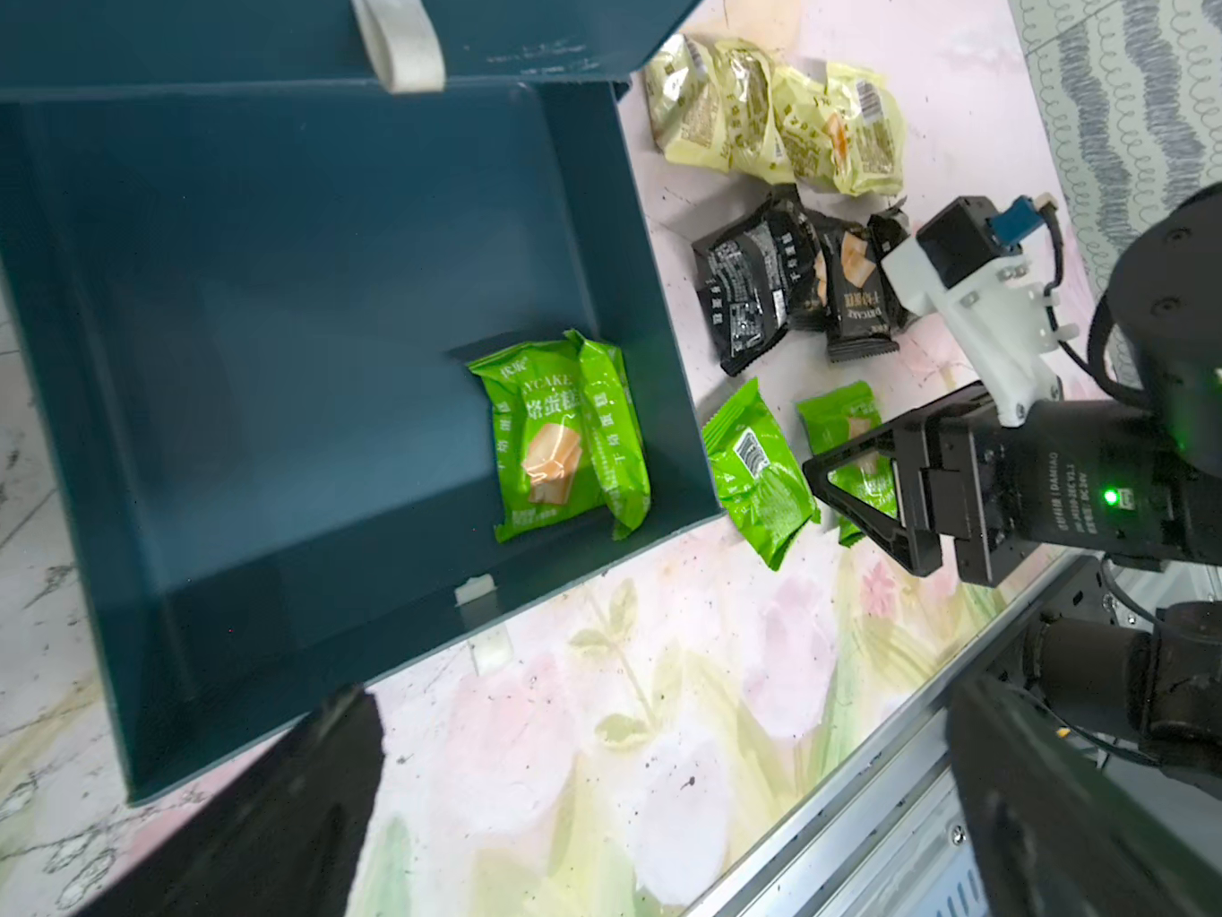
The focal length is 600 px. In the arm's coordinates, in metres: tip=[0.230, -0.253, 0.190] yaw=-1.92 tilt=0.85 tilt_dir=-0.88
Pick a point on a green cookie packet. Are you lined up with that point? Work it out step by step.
Green cookie packet: pixel (760, 487)
Where the gripper would land, going straight down: (489, 622)
Offset right in the image ≈ 0.141 m
Offset up in the image ≈ 0.046 m
Image right, in the arm's axes = (cos(yaw), sin(yaw)) = (cos(-1.92), sin(-1.92)) = (-0.342, -0.940)
Image up, in the arm's axes = (-sin(yaw), cos(yaw)) = (0.940, -0.342)
Move = offset right × image right + offset up × image up = 0.141 × (-0.342, -0.940) + 0.046 × (0.940, -0.342) = (-0.005, -0.148) m
Goal = tip + move = (0.230, -0.253) + (-0.005, -0.148) = (0.225, -0.401) m
Length of the move = √((-0.005)² + (-0.148)²) = 0.148 m
Lined up (within 0.02 m)? 0.148 ≥ 0.02, so no
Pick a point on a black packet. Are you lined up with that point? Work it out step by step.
Black packet: pixel (861, 326)
Where the gripper would land, going straight down: (489, 622)
Offset right in the image ≈ 0.220 m
Offset up in the image ≈ 0.135 m
Image right, in the arm's axes = (cos(yaw), sin(yaw)) = (cos(-1.92), sin(-1.92)) = (-0.342, -0.940)
Image up, in the arm's axes = (-sin(yaw), cos(yaw)) = (0.940, -0.342)
Move = offset right × image right + offset up × image up = 0.220 × (-0.342, -0.940) + 0.135 × (0.940, -0.342) = (0.052, -0.253) m
Goal = tip + move = (0.230, -0.253) + (0.052, -0.253) = (0.282, -0.506) m
Length of the move = √(0.052² + (-0.253)²) = 0.258 m
Lined up (within 0.02 m)? 0.258 ≥ 0.02, so no
